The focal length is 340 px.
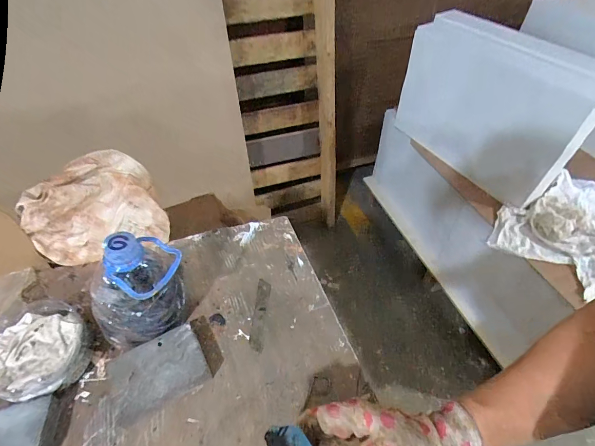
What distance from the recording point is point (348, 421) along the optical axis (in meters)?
0.286

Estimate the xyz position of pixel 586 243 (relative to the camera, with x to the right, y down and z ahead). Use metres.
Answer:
(0.817, 0.057, 0.959)

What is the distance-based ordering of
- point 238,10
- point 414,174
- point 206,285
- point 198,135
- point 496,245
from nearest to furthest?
point 206,285 → point 496,245 → point 238,10 → point 198,135 → point 414,174

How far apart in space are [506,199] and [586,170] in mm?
420

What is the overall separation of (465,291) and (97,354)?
114.1 centimetres

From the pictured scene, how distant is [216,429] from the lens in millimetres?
353

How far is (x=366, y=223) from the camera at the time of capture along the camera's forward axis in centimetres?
170.0

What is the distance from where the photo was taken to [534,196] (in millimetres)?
1078

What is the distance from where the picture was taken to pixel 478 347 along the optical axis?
131.3cm

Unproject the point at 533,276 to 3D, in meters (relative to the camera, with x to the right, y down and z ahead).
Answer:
(0.740, 0.170, 1.066)

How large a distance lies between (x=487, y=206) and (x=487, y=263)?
7.36 inches

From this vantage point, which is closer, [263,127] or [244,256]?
[244,256]

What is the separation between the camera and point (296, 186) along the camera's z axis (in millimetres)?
1602

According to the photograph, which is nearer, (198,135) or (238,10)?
(238,10)

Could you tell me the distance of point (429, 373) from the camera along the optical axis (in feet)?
4.194

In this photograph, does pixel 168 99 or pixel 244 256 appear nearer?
pixel 244 256

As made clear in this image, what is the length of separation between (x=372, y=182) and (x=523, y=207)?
0.728 m

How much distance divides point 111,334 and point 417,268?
4.513 ft

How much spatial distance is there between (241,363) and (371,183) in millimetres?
1425

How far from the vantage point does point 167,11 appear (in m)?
0.861

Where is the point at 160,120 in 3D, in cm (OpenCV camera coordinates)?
(-49.7, -37.2, 123.0)

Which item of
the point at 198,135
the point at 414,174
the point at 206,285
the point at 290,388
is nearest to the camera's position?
the point at 290,388

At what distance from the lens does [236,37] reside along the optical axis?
3.582 ft
